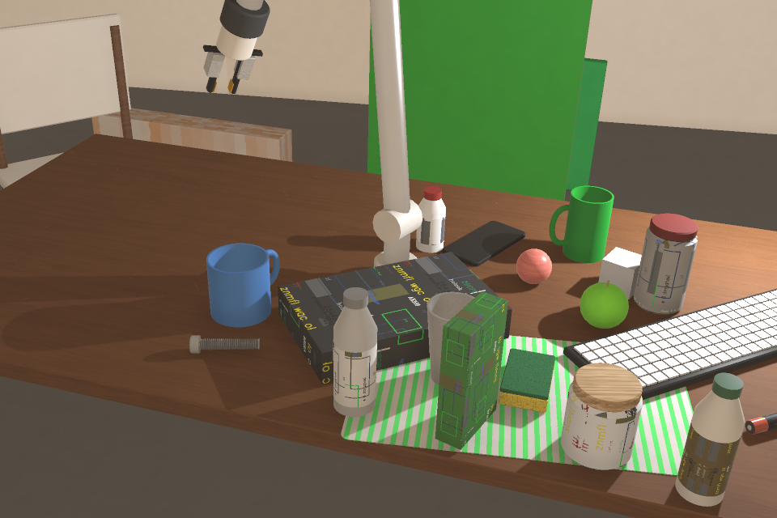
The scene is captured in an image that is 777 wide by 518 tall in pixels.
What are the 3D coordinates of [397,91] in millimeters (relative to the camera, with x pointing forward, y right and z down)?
(1250, 13, -243)

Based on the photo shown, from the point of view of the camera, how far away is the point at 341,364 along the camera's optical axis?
106.1 cm

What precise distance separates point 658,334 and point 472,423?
36.1 cm

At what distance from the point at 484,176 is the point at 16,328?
1954 millimetres

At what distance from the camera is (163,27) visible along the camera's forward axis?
442.7 centimetres

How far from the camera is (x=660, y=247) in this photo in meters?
1.276

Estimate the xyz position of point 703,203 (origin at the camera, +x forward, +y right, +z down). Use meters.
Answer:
(3.524, 1.286, -0.226)

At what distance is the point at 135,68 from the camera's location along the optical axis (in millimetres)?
4555

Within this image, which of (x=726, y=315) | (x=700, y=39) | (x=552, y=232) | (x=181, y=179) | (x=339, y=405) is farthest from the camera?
(x=700, y=39)

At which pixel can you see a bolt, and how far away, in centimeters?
(221,344), 119.9 centimeters

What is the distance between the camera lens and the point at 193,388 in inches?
44.72

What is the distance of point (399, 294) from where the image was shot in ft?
4.131

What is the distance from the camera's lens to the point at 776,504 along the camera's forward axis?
3.223 feet

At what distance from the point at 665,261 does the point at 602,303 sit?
0.121m

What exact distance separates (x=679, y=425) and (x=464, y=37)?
1898 millimetres

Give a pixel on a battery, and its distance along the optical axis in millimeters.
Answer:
[762, 424], 1081 millimeters

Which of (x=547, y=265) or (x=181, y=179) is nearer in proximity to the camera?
(x=547, y=265)

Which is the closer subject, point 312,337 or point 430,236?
point 312,337

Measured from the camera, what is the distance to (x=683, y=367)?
1.180 metres
